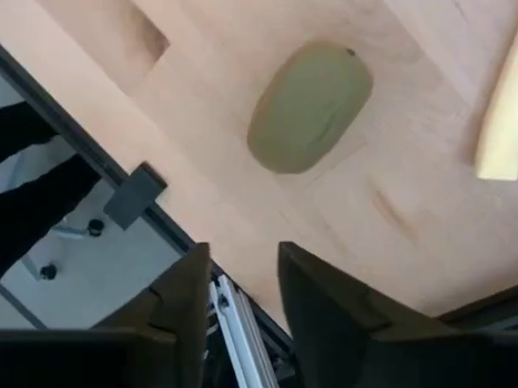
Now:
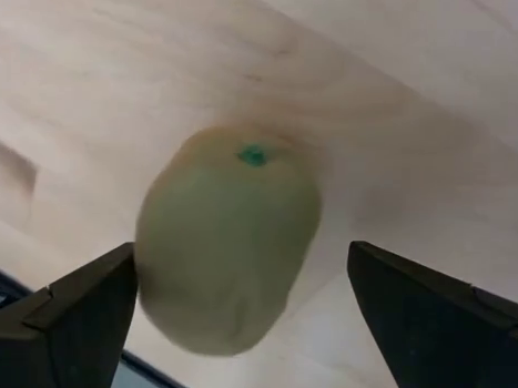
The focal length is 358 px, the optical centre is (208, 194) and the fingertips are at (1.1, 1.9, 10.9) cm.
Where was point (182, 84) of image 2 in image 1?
[301, 15]
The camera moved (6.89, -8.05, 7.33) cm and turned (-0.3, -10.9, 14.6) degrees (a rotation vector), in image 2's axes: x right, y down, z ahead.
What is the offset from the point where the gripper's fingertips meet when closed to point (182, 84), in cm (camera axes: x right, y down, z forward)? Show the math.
Match in image 1: (301, 15)
Lens distortion: small
With the camera's turn undone = (301, 15) rotated by (0.3, 10.9, -14.6) degrees = (325, -26)
Disparity in x = 325 - 182 = 143 px
Pixels from centre = 325 - 208 = 117 px
Depth = (focal length * move right - pixels from centre * move ahead) / disparity = (358 * 6.89 - 117 * 7.33) / 143 = (2466.62 - 857.61) / 143 = 1609.01 / 143 = 11.3 cm
Right of the camera = (x - centre x) * depth / focal length = (182 - 208) * 11.3 / 358 = -0.8 cm
Down from the camera = (y - centre y) * depth / focal length = (84 - 194) * 11.3 / 358 = -3.5 cm
From the fingertips = (right, down, depth) - fingertips = (-0.8, -3.5, 11.3) - (1.1, 1.9, 10.9) = (-1.9, -5.4, 0.4) cm
Between the fingers? no
